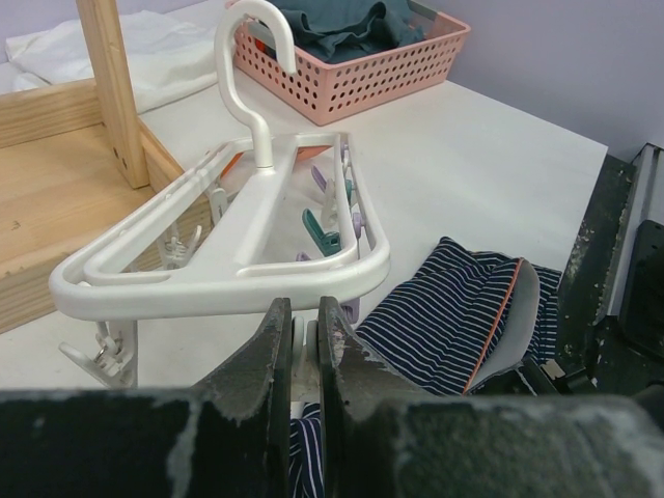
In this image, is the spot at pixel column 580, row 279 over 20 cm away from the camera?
Yes.

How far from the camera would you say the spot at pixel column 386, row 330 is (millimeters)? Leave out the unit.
352

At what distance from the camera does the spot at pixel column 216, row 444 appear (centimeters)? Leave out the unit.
3.3

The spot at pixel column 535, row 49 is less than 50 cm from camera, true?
No.

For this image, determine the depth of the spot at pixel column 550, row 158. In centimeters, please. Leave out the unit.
60.0

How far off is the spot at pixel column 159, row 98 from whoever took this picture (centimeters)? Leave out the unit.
53.4

